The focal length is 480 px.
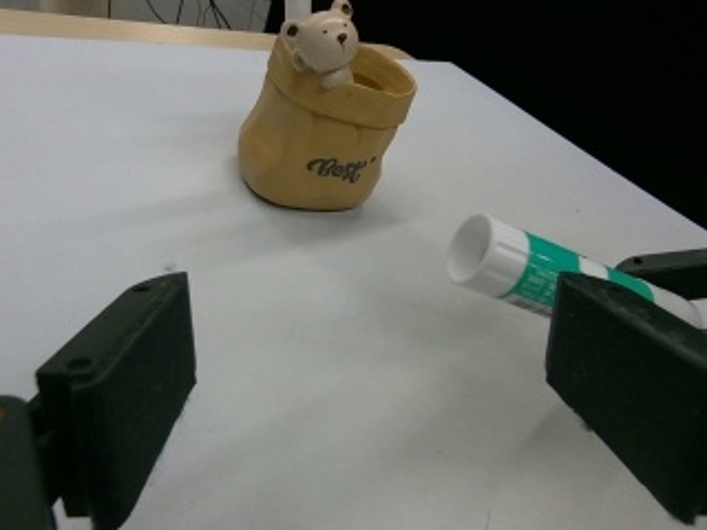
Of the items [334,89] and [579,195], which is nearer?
[334,89]

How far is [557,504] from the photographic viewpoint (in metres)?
0.189

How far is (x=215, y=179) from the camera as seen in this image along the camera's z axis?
26.6 cm

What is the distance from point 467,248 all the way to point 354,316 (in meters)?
0.078

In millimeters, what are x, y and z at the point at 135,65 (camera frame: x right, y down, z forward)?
(-156, -143, 335)

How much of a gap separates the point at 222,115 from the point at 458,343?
0.217m

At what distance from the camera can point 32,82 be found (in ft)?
0.898

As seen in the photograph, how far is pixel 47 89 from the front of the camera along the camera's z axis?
27.4cm

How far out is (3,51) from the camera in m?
0.288

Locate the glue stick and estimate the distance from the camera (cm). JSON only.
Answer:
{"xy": [540, 268], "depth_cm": 15.7}

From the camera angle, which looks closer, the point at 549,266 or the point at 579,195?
the point at 549,266

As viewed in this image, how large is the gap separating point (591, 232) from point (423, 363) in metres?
0.245

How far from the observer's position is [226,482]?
0.150 metres

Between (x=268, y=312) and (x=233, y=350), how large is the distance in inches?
1.06

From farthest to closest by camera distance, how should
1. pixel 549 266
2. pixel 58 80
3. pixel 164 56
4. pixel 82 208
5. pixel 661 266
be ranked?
pixel 164 56 → pixel 58 80 → pixel 82 208 → pixel 661 266 → pixel 549 266

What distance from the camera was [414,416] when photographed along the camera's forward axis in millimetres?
196

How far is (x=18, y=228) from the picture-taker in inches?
7.59

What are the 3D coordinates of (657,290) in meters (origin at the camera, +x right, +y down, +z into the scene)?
(0.115, 0.010, 0.186)
